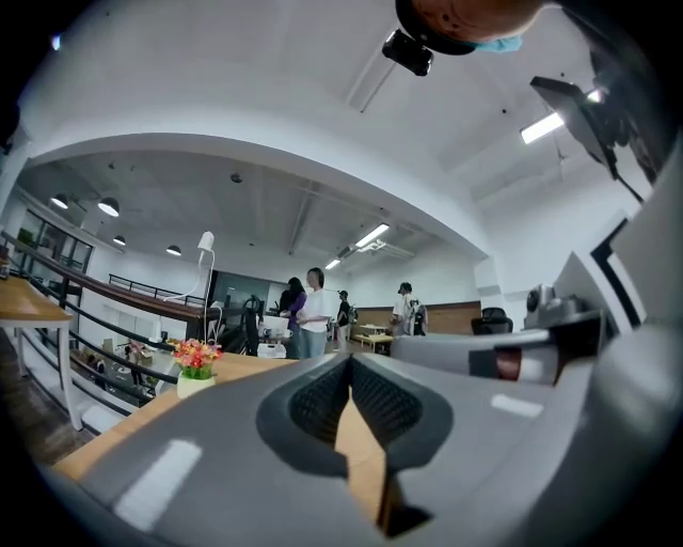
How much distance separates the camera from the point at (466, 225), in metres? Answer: Maybe 1.961 m.
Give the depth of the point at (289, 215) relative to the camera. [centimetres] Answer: Close to 396.0 cm.
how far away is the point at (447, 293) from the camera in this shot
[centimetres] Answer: The point at (447, 293) sits about 315.0 cm away.
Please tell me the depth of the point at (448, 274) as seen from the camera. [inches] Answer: Maybe 125.9 in.
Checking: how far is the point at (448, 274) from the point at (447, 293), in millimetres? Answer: About 426 mm.
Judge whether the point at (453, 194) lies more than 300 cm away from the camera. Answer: nope
